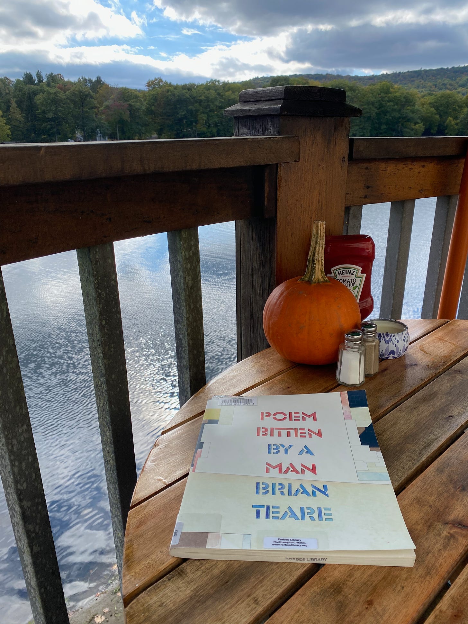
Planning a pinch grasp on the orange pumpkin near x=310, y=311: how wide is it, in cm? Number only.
14.4
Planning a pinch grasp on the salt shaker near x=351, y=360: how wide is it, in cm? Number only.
3.7
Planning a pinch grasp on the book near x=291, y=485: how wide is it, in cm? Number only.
17.1
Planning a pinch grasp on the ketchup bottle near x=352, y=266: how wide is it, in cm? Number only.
9.2
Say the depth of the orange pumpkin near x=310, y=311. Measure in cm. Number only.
76.6
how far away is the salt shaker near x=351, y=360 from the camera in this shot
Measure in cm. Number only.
73.0
